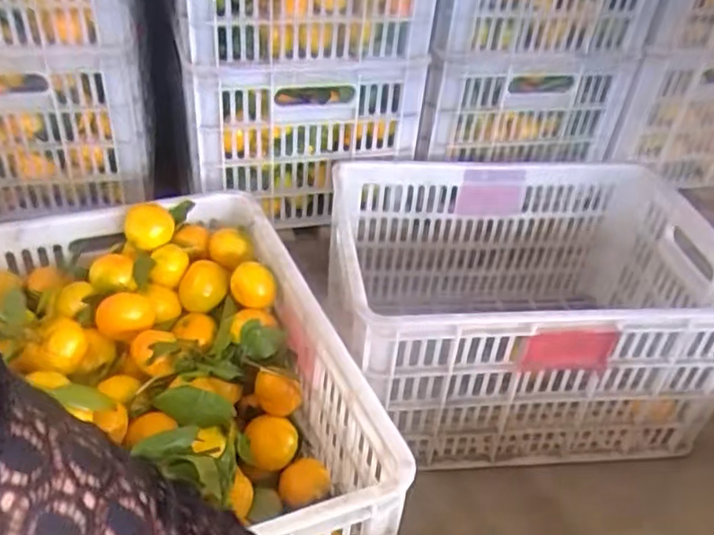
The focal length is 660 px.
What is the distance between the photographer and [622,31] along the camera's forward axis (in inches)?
42.63

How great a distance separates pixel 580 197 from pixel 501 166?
16.0cm

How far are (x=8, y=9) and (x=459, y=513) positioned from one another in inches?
35.24

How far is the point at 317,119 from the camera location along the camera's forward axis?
96.8cm

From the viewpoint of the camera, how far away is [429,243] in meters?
1.069

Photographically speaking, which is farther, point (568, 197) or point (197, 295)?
point (568, 197)

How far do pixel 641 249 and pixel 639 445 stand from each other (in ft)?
1.104

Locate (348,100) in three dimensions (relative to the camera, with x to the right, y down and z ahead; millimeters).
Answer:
(-13, -242, 950)

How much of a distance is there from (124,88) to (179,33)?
5.65 inches

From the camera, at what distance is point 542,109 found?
3.560 ft

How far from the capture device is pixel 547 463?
0.890 meters

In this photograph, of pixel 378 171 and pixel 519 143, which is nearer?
pixel 378 171

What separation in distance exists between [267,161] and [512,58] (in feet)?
1.315

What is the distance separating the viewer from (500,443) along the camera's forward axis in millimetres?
887

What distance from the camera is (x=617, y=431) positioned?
90.2 centimetres

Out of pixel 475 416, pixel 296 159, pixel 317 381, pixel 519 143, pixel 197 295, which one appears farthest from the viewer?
pixel 519 143

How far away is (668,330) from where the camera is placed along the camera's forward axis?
2.502 feet

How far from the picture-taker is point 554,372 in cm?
79.5

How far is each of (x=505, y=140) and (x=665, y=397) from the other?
0.477 m

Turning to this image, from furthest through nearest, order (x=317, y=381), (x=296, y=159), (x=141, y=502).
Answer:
(x=296, y=159), (x=317, y=381), (x=141, y=502)

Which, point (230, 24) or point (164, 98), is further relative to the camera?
point (164, 98)

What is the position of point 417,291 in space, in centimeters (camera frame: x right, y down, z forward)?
(10.4, 4.1, 114.0)

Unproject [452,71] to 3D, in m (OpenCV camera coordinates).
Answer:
(0.143, -0.296, 0.993)
